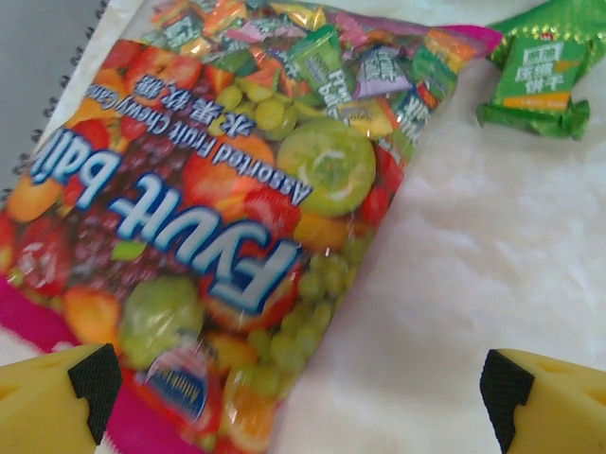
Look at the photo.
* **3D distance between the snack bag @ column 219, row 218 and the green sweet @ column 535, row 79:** 6.3 inches
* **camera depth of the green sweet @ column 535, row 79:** 6.8 inches
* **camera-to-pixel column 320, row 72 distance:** 7.0 inches
